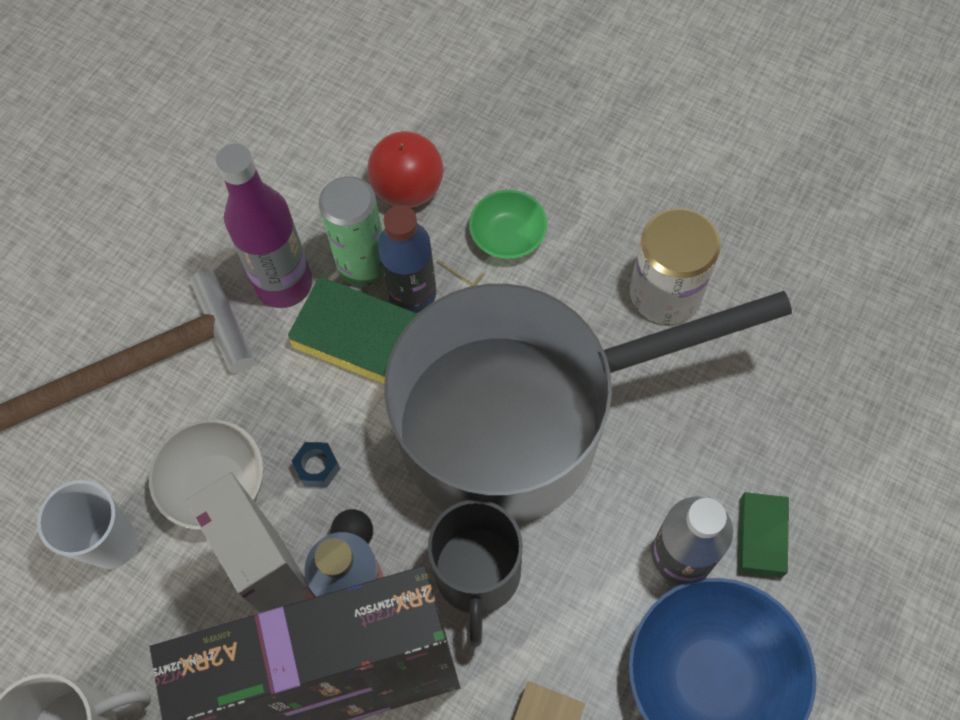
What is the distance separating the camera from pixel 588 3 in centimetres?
128.7

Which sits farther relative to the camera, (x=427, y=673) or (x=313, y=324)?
(x=313, y=324)

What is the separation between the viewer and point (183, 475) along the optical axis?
3.516ft

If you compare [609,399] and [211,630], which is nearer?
[211,630]

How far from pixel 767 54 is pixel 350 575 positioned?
0.752 meters

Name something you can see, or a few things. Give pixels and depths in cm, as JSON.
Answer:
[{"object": "hammer", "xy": [143, 355], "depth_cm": 110.1}, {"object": "sponge", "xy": [349, 328], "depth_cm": 110.3}]

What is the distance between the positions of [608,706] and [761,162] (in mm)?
590

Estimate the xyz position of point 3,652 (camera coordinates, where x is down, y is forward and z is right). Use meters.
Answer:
(0.265, 1.016, -0.432)

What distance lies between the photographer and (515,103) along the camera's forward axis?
4.055ft

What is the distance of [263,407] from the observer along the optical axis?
1.103 m

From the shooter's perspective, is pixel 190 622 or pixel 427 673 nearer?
pixel 427 673

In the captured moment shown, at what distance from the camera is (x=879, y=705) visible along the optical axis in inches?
38.70

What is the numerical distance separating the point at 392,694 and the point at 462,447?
0.261 meters

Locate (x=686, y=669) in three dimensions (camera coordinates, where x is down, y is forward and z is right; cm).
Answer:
(27.5, 99.4, 18.3)

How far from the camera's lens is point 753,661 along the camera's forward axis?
3.263ft

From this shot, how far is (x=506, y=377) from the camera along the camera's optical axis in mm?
1106

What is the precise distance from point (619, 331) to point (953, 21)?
54.9 cm

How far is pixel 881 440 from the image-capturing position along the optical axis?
1.077m
